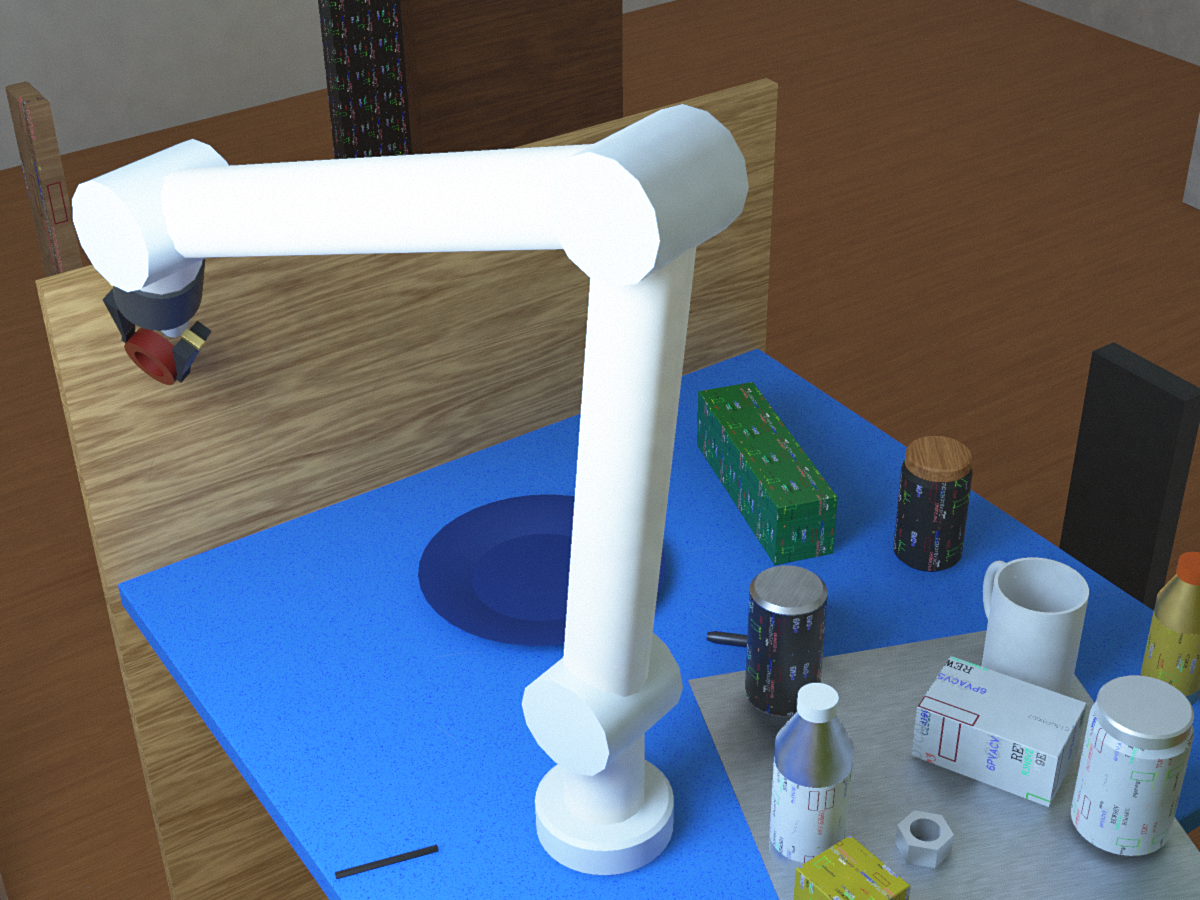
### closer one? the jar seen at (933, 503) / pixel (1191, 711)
pixel (1191, 711)

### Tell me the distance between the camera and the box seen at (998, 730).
approximately 140 centimetres

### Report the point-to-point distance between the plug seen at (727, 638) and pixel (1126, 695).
approximately 38 centimetres

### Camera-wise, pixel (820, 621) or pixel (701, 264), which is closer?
pixel (820, 621)

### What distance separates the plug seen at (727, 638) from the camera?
approximately 157 centimetres

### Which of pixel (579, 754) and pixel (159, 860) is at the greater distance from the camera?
pixel (159, 860)

